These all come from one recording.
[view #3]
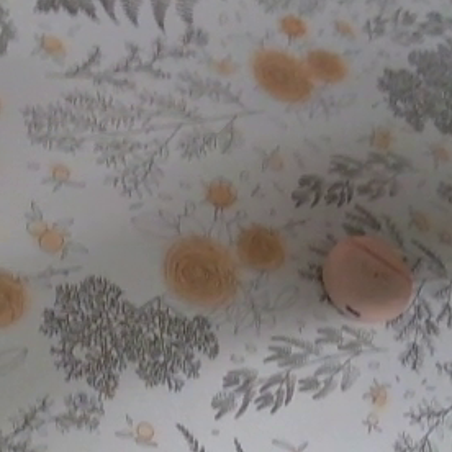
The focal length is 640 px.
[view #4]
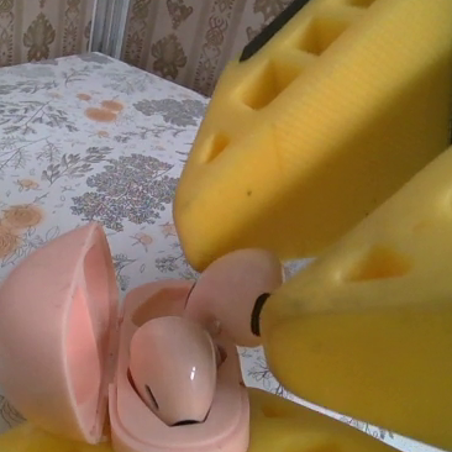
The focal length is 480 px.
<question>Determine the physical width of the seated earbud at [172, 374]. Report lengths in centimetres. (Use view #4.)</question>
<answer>1.2cm.</answer>
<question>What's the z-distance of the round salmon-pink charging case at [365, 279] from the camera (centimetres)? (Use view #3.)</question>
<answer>33.3cm.</answer>
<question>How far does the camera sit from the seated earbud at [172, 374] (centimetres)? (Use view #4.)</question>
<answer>6.4cm.</answer>
